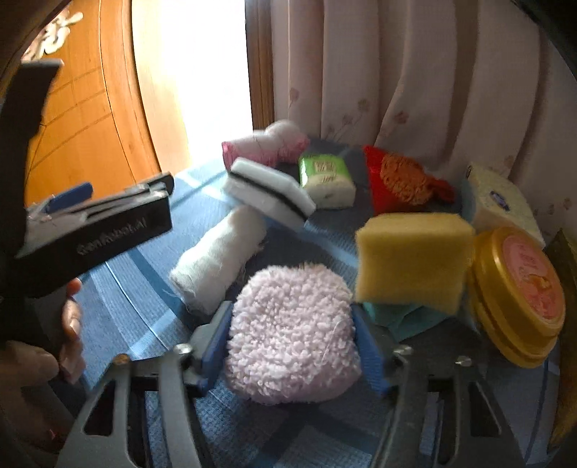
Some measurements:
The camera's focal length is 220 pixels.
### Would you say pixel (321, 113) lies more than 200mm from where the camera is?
Yes.

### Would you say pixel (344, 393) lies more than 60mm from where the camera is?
Yes.

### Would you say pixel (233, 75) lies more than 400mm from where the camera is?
Yes.

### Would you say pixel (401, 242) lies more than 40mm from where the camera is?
Yes.

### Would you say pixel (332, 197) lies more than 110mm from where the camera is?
Yes.

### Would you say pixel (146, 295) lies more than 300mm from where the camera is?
No.

